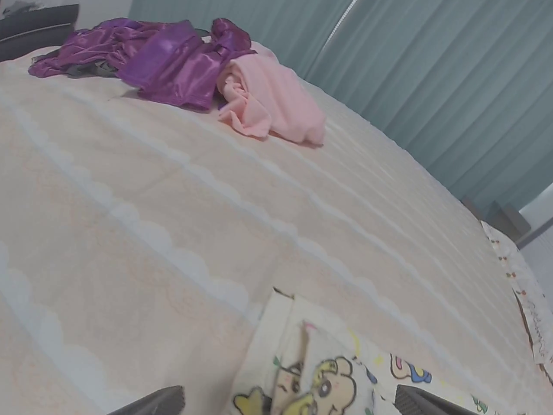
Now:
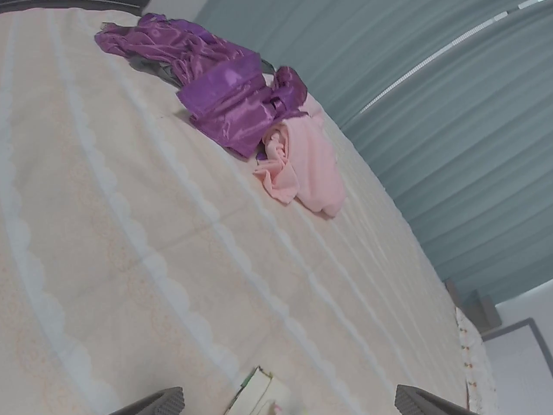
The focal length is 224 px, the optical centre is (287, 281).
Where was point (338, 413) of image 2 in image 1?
[393, 334]
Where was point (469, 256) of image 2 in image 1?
[477, 168]
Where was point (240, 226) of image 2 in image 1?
[216, 163]
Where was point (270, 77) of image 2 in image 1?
[208, 37]
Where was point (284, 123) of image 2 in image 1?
[234, 62]
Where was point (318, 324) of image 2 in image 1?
[338, 241]
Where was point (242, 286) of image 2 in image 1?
[233, 214]
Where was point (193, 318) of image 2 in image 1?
[179, 254]
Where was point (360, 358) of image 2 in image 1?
[399, 272]
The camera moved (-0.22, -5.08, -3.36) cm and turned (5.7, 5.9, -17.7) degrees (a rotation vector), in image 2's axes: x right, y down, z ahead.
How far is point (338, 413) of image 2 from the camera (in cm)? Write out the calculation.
In image 1: (393, 334)
Lens distortion: too large to triangulate
Depth ~ 20.3 cm
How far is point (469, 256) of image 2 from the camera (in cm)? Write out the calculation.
In image 1: (477, 168)
Lens distortion: too large to triangulate
Depth ~ 126.9 cm
